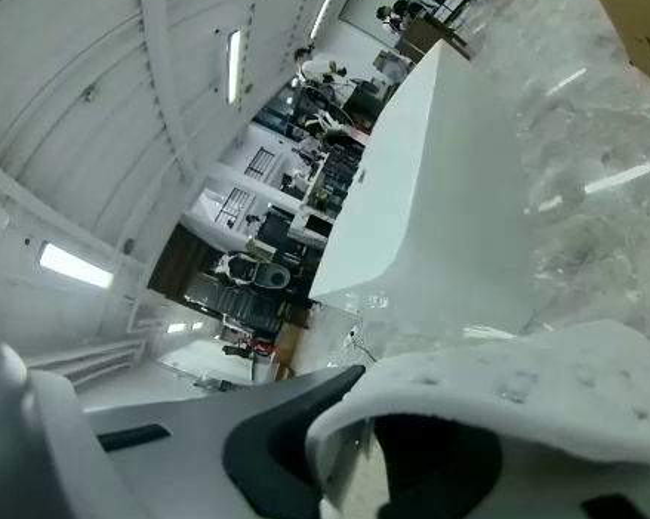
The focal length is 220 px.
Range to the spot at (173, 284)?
166.0 inches

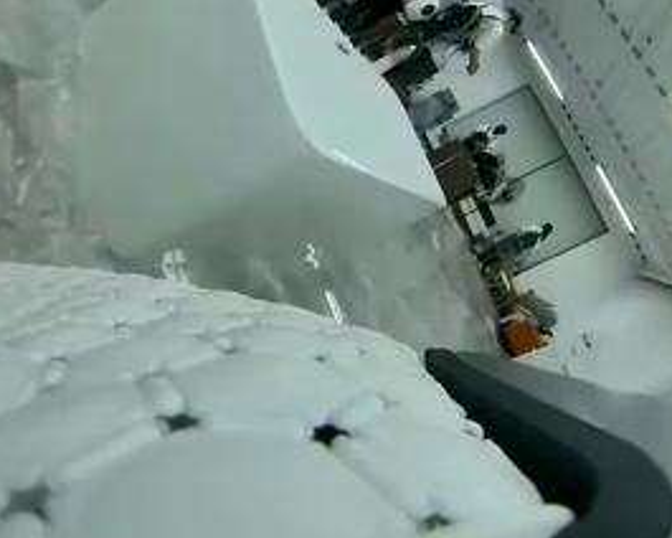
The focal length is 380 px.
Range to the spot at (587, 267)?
212.0 inches

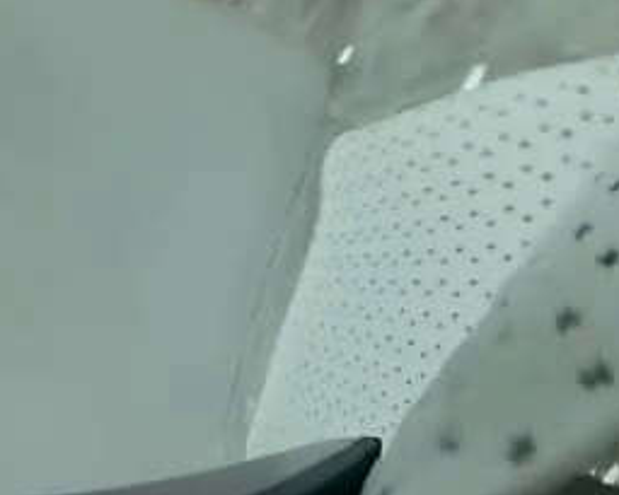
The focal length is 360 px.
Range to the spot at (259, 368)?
18.2 inches

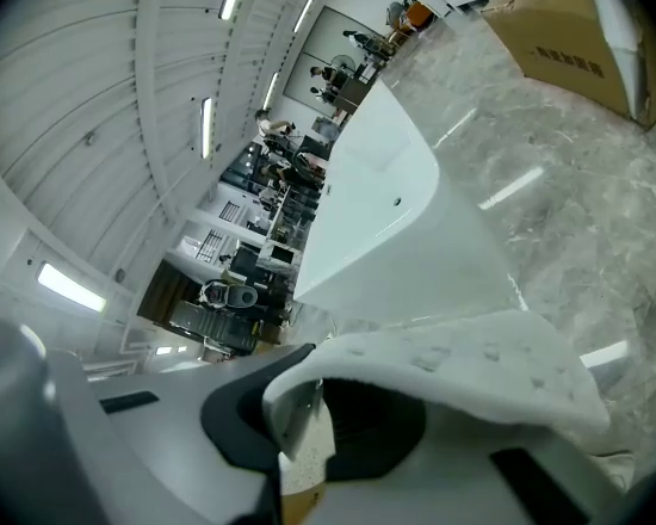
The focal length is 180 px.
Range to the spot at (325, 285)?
24.9 inches

